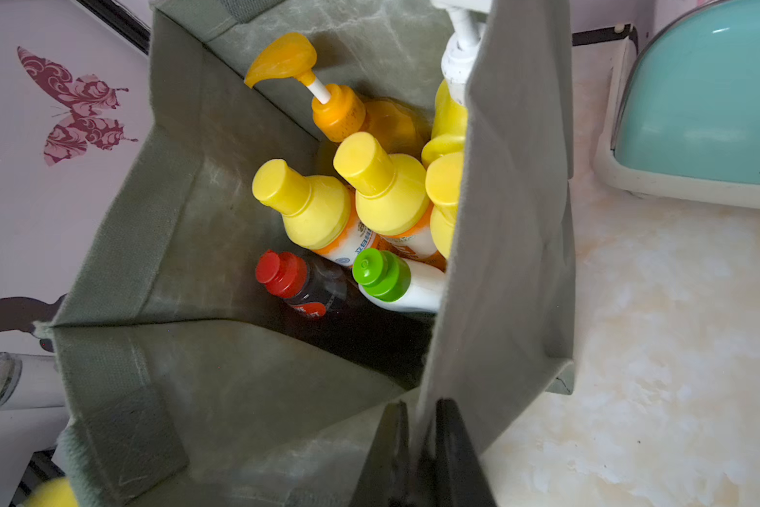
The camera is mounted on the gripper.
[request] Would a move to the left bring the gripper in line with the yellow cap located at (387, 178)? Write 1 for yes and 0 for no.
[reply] 1
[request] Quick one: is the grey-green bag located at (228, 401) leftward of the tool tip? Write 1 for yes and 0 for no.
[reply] 1
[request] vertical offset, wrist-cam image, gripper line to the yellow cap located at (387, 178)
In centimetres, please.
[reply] up: 2.7 cm
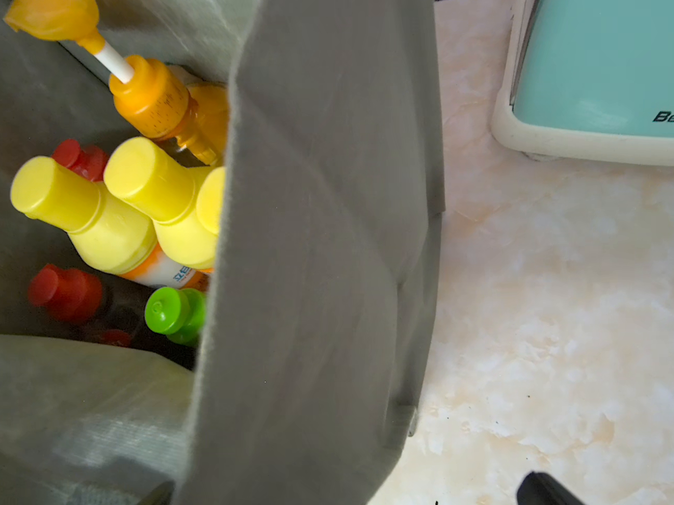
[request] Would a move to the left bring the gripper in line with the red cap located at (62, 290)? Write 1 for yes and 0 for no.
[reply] 1
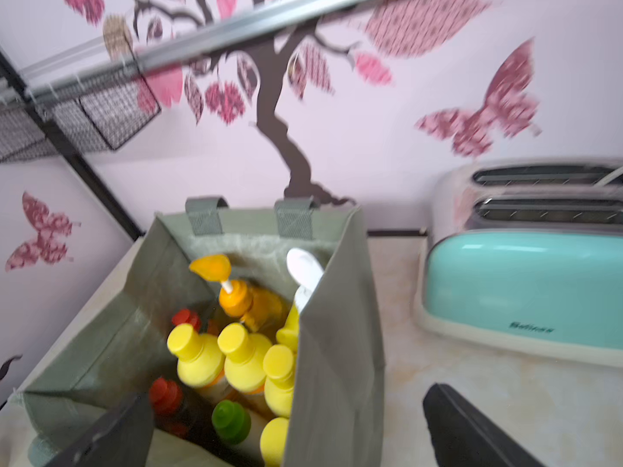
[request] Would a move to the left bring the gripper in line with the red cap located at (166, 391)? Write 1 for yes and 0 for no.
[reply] 1
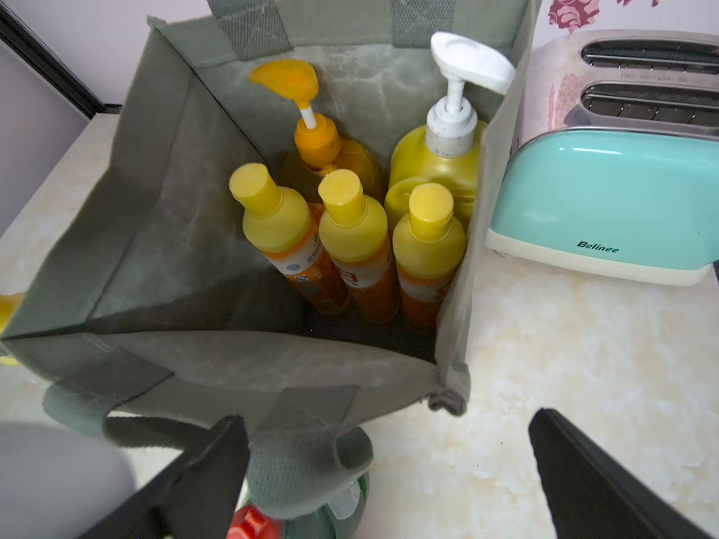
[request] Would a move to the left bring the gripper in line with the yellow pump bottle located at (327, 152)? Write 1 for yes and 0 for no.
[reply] 1
